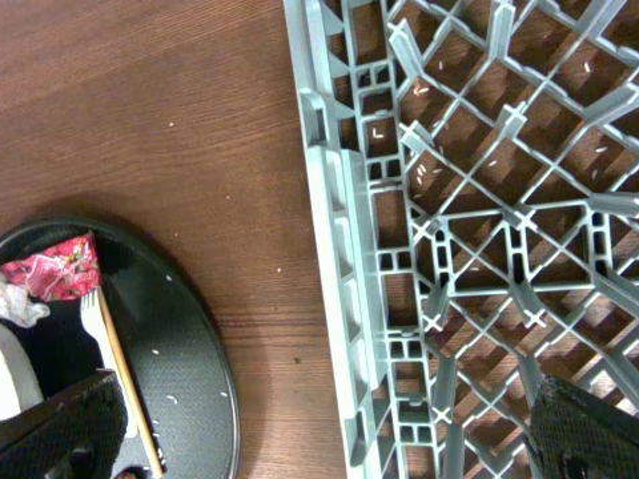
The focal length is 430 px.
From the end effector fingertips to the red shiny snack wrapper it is 41.8 centimeters.
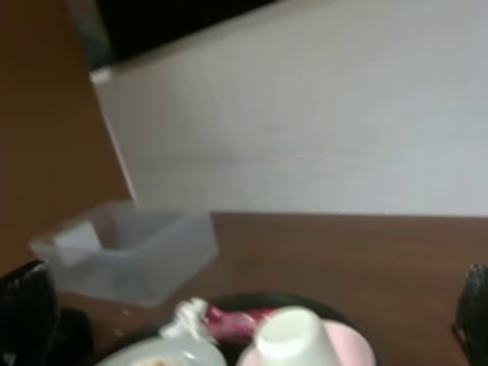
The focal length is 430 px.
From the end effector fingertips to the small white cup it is 26.6 centimeters.
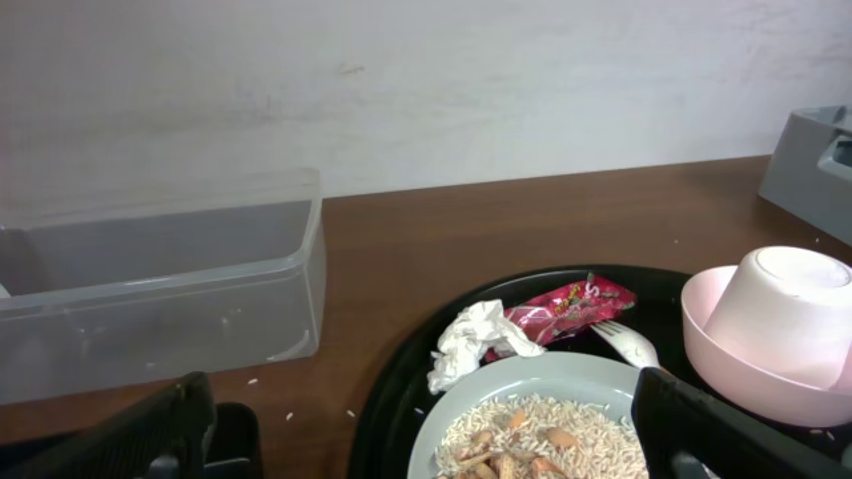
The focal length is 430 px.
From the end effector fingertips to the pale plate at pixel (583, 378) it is 22.4 centimeters.
